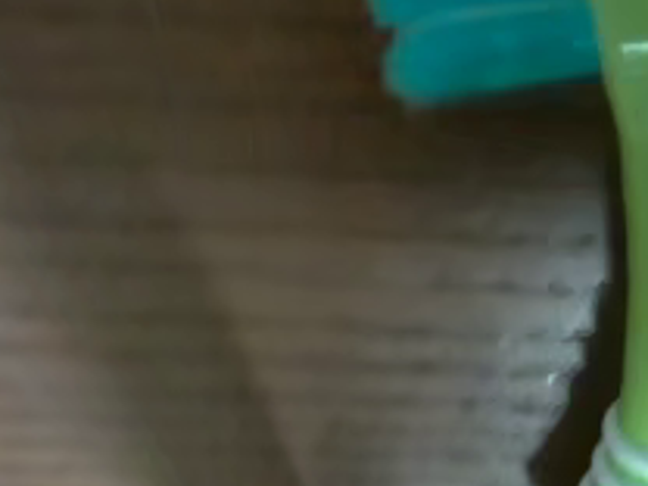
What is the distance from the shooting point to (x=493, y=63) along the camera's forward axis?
6.0 centimetres

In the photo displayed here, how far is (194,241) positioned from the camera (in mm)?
78

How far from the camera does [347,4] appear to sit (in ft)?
0.215

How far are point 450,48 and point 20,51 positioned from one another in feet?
0.097

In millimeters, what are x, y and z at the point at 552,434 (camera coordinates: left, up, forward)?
(-19, -16, 81)

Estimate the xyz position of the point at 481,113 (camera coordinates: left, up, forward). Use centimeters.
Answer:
(-1.1, 0.9, 6.8)

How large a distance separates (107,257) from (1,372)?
16 millimetres

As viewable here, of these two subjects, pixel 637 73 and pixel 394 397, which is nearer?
pixel 637 73

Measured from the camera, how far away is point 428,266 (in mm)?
75

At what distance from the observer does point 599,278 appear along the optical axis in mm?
72

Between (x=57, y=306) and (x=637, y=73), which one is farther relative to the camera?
(x=57, y=306)

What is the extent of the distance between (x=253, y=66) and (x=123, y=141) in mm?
11

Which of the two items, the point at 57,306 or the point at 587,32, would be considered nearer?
the point at 587,32

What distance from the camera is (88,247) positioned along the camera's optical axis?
0.080 m

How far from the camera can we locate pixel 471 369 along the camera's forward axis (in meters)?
0.079

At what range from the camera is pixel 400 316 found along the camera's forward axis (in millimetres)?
78

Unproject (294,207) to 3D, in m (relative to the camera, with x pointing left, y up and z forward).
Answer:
(0.002, 0.002, 0.074)

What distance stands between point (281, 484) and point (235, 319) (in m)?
0.018

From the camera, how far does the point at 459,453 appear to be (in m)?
0.084

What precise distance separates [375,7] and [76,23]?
0.021 m
